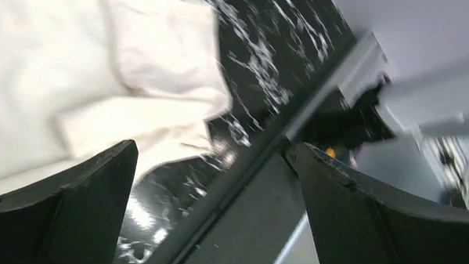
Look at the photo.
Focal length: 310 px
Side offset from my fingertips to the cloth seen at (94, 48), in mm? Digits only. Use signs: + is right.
-151
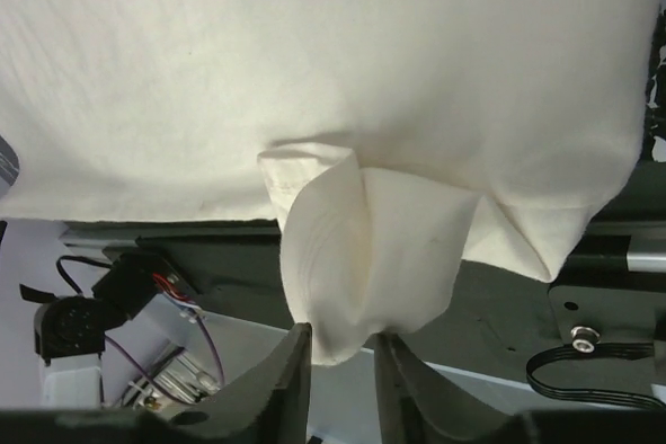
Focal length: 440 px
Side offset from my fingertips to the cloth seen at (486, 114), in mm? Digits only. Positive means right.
+56
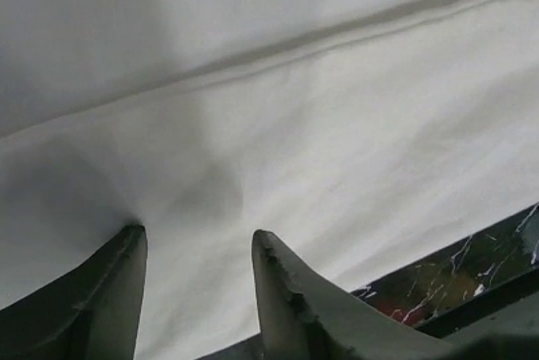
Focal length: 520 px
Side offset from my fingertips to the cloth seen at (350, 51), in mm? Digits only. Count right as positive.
+40
